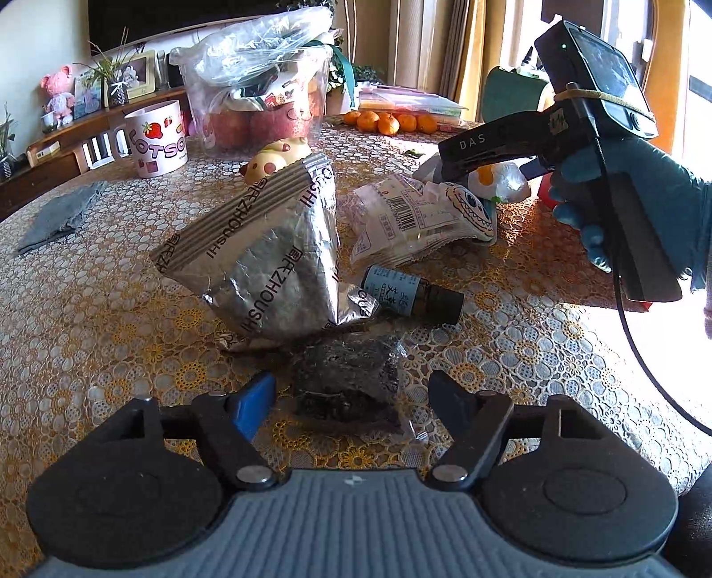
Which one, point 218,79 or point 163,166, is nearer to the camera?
point 218,79

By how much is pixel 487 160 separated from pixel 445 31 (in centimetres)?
167.2

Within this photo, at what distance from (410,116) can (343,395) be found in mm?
517

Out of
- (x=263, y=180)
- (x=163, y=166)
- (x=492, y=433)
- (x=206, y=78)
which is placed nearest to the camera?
(x=492, y=433)

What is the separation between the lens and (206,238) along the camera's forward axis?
5.65 inches

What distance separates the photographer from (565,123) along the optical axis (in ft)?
0.484

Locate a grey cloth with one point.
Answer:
(58, 217)

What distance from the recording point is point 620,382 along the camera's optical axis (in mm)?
164

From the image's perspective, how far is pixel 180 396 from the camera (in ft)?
0.517

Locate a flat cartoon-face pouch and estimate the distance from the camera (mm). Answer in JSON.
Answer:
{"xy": [471, 209], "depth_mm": 222}

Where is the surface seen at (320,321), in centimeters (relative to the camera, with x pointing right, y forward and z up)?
(-1.5, 16.0, -1.2)

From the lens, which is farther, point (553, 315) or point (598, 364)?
point (553, 315)

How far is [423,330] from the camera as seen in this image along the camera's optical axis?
0.198 meters

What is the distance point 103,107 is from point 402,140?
71.90 inches

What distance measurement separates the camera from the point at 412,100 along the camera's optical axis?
1.701ft

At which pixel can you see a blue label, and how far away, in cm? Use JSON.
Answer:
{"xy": [411, 291], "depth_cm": 18.8}

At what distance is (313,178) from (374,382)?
0.306ft

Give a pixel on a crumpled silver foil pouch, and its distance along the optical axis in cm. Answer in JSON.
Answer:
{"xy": [266, 250], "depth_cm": 14.6}

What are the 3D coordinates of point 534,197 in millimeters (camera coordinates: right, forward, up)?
(225, 354, 122)

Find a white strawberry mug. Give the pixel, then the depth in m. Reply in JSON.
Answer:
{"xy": [155, 138], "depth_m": 0.344}

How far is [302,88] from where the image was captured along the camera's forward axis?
15.13 inches

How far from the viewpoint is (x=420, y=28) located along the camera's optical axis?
1255mm

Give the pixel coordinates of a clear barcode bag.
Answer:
[395,222]
